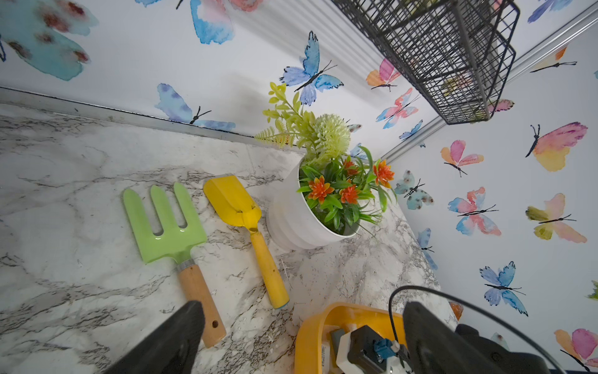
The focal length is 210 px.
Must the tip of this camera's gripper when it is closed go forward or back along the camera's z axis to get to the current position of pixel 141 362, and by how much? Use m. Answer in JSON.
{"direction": "back", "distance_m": 0.032}

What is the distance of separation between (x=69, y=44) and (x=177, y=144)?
0.139 metres

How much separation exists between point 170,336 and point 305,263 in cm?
31.1

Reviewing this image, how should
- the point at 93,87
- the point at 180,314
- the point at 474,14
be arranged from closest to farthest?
the point at 180,314 → the point at 93,87 → the point at 474,14

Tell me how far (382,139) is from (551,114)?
17.10 inches

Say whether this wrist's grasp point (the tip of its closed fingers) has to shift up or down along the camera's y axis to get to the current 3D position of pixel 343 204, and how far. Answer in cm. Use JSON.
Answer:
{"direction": "up", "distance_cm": 3.2}

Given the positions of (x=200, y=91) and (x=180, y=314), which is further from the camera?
(x=200, y=91)

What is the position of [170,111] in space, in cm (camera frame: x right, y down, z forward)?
(-21.3, -12.1, 34.0)

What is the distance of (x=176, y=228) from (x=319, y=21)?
33.6 cm

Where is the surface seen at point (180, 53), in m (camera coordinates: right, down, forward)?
(-0.162, -0.170, 0.278)

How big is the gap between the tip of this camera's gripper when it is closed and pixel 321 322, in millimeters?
194

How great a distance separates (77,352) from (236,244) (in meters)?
0.170

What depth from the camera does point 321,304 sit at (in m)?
0.355

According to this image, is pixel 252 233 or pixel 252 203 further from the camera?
pixel 252 203

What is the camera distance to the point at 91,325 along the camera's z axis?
186 mm

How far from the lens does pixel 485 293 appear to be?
0.667m

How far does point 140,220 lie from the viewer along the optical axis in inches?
9.44

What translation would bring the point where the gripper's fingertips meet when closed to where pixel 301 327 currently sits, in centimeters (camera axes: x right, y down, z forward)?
(-0.1, 12.9, 19.9)

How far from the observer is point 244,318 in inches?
10.54

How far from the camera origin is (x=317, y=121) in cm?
29.4

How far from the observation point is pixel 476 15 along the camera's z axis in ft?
1.131

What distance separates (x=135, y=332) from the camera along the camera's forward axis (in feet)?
0.662

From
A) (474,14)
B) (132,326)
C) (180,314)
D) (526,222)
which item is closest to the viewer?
(180,314)

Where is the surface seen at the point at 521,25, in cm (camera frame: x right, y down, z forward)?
(50.0, -35.3, 47.7)

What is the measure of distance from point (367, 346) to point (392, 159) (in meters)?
0.728

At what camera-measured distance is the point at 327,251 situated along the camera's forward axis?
0.423m

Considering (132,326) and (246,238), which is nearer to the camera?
(132,326)
